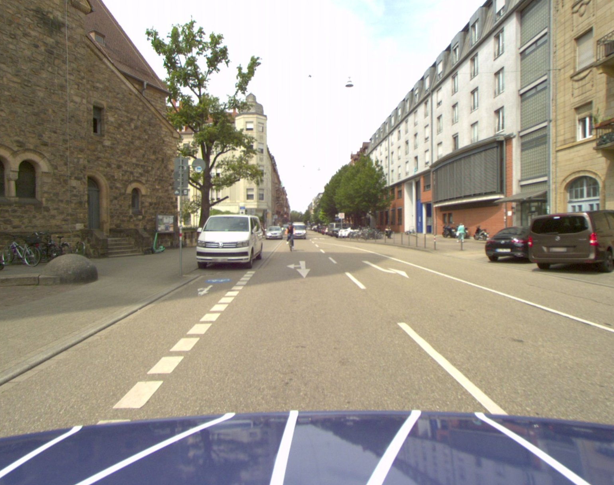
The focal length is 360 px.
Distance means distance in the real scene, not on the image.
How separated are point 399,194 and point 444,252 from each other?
33051 millimetres

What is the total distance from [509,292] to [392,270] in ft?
15.2

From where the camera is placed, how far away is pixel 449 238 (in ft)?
108

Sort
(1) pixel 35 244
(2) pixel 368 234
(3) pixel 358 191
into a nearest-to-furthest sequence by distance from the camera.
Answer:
(1) pixel 35 244, (2) pixel 368 234, (3) pixel 358 191

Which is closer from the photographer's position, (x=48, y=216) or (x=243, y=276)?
(x=243, y=276)

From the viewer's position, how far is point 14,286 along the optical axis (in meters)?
8.26

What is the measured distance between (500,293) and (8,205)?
15833 mm

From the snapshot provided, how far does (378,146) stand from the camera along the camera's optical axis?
211ft

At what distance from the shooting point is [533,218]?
23205mm

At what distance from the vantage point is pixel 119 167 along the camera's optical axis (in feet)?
57.5

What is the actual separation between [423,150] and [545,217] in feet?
64.5

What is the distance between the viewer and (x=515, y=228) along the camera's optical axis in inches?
973

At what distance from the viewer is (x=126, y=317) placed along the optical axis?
6.59 m

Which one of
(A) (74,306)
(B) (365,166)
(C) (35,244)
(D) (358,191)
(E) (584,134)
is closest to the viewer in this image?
(A) (74,306)

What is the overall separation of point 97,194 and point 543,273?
18.7 m

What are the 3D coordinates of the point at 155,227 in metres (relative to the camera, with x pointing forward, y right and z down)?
(19.81, -8.48, -0.84)

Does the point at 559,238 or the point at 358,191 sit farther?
the point at 358,191

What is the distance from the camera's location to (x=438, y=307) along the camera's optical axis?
7406mm

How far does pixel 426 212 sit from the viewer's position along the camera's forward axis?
1673 inches

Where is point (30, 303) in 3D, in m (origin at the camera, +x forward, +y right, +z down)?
(7.43, -5.82, 1.29)

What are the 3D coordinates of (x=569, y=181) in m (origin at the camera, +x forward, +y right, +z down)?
(19.77, 14.04, -3.26)

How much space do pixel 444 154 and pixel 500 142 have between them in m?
10.7

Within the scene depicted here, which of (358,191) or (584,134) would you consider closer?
(584,134)
